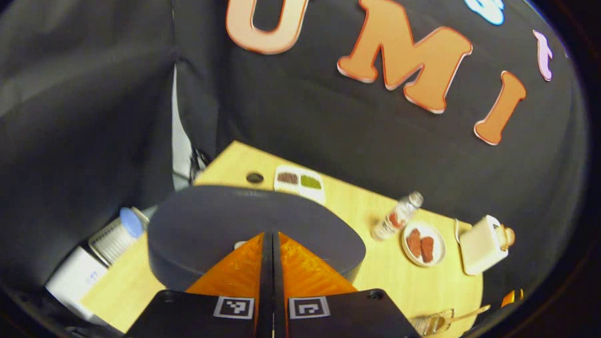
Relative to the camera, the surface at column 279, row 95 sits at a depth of 0.679 m.
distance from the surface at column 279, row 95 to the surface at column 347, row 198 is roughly 0.460 m
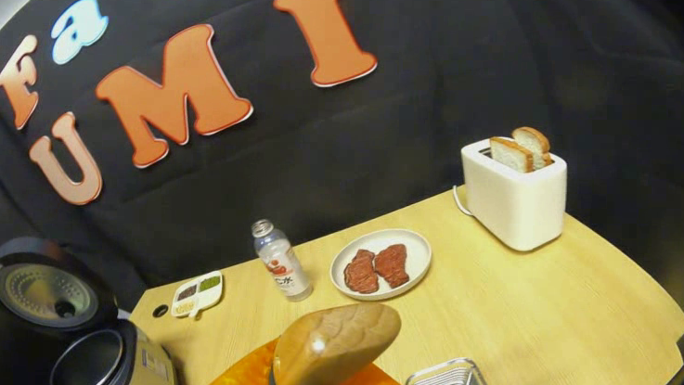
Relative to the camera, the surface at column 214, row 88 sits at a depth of 0.613 m.
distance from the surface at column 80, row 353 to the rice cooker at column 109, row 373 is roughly 0.177 m
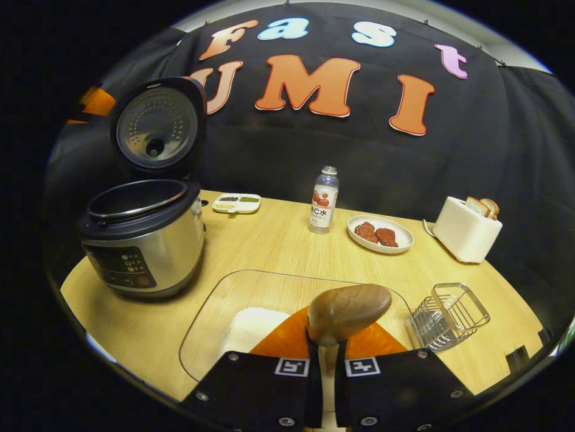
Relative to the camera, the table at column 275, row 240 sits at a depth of 0.471 m.
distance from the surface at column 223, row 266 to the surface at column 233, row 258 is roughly 0.034 m
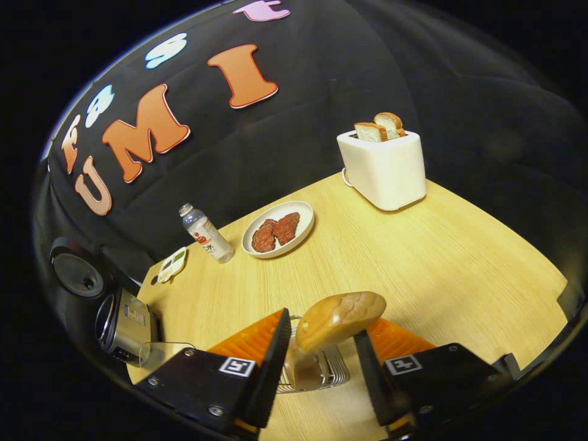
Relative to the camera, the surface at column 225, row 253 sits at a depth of 0.493 m.
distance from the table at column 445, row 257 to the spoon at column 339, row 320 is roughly 0.247 m
